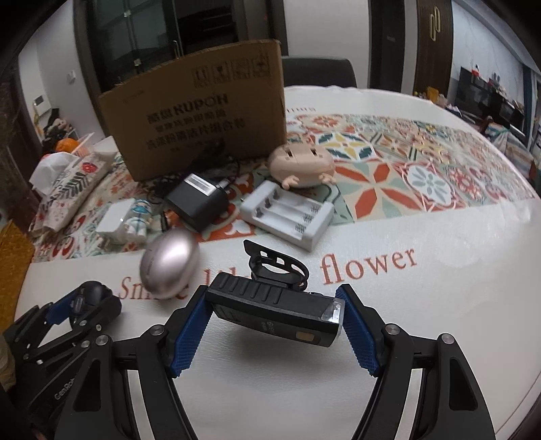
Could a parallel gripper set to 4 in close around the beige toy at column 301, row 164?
yes
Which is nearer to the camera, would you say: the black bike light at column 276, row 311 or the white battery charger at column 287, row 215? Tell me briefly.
The black bike light is closer to the camera.
